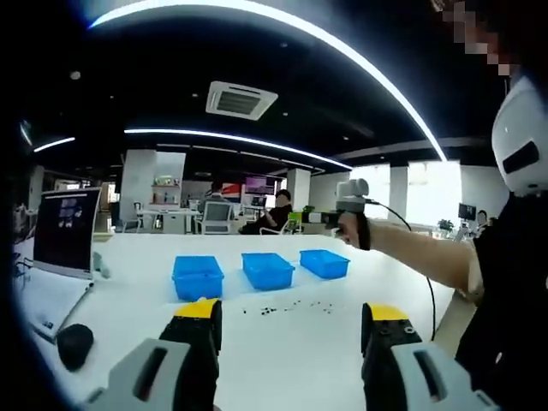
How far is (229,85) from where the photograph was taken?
1688mm

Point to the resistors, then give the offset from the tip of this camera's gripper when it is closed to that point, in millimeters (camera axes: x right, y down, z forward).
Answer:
(287, 307), offset (3, 136, 233)

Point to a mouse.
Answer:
[74,343]

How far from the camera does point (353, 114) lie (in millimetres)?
2437

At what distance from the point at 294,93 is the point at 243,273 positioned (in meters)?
2.503

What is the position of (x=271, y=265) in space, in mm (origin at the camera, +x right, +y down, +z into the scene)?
(-52, 141, 570)

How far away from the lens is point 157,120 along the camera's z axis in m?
2.393

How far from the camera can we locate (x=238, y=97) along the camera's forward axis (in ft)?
6.487

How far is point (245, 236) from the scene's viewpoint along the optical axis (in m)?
1.157

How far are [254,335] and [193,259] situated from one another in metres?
0.309

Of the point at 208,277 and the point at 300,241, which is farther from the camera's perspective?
the point at 300,241

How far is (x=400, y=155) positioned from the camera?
3.579m

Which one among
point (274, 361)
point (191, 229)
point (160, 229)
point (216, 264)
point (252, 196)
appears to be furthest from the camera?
point (252, 196)

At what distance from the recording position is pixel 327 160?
4.624 m

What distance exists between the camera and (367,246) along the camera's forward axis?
339 mm

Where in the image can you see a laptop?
(65, 231)

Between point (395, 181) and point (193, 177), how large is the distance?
561.5 centimetres

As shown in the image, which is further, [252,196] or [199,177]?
[199,177]

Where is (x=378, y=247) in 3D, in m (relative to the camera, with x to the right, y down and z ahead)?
(0.183, 0.053, 0.326)

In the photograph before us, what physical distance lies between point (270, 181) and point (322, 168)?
2.131 m

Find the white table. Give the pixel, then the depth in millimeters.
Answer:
(282, 360), 202 millimeters
